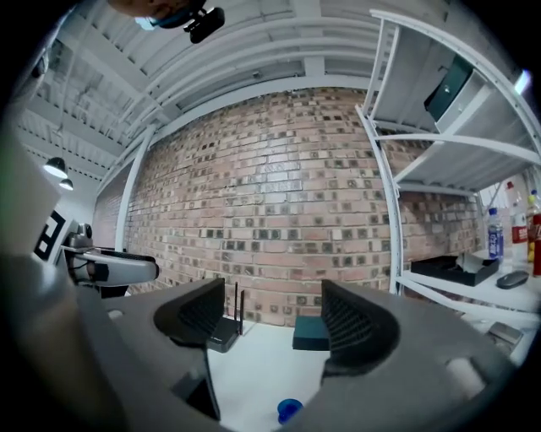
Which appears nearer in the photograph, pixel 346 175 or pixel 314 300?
pixel 314 300

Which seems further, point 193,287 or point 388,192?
point 388,192

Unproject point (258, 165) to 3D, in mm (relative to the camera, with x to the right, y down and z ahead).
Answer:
(-74, -292, 705)

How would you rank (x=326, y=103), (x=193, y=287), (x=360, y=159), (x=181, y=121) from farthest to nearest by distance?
1. (x=181, y=121)
2. (x=326, y=103)
3. (x=360, y=159)
4. (x=193, y=287)

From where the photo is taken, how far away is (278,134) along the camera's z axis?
72.3 centimetres

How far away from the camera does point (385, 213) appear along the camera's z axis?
0.493 metres

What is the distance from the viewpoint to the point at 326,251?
20.93 inches

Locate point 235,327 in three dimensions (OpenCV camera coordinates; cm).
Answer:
(-14.7, 46.0, 41.9)

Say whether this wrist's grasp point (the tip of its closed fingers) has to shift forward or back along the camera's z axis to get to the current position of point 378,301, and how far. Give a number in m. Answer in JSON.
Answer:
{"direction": "back", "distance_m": 0.064}

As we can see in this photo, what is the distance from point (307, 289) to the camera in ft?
1.695

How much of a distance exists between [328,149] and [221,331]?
998 millimetres

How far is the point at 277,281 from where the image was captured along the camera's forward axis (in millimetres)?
555

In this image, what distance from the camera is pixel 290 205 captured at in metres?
0.614

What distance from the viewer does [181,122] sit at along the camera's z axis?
1075mm

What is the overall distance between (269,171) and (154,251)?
107.7 cm

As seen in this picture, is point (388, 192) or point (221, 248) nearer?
point (388, 192)

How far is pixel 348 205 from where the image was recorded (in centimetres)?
54.7

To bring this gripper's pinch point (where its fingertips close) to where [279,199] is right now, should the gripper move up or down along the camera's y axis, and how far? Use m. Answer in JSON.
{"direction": "up", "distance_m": 0.138}

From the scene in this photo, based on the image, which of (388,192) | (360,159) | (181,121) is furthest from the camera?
(181,121)

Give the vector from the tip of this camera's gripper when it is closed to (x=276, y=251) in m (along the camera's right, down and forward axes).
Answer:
(0.033, 0.113, 0.477)

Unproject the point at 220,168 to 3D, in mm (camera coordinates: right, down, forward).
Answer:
(-332, -314, 772)

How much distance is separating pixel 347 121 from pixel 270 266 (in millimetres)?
974

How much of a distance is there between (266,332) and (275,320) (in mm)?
76

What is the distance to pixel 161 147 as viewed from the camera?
1103 millimetres

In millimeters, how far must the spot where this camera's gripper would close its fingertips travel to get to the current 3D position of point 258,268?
524

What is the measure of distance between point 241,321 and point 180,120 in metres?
1.937

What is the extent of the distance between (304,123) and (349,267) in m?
0.853
